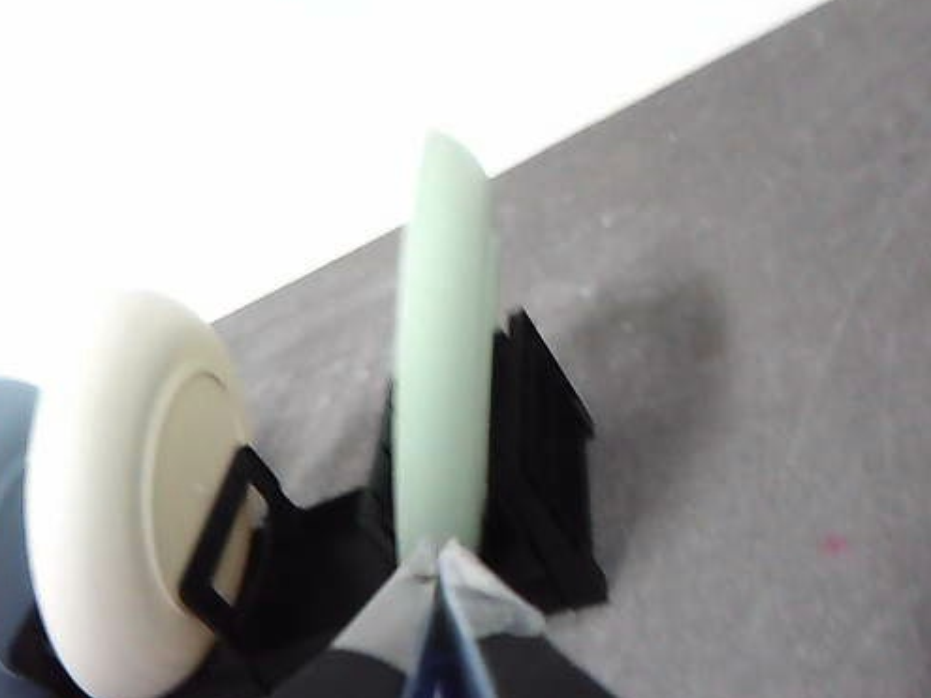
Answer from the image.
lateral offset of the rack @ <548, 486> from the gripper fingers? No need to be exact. Right 0.04 m.
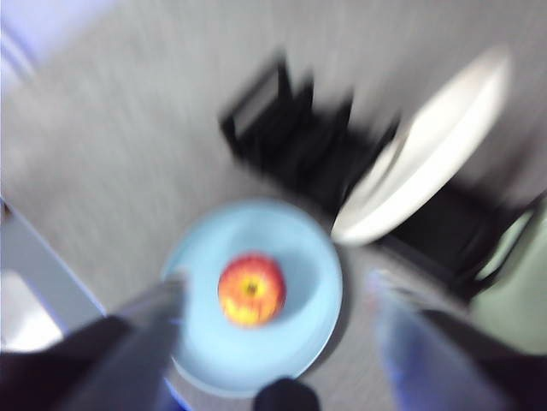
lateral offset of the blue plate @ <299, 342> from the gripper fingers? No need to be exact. Right 0.02 m.
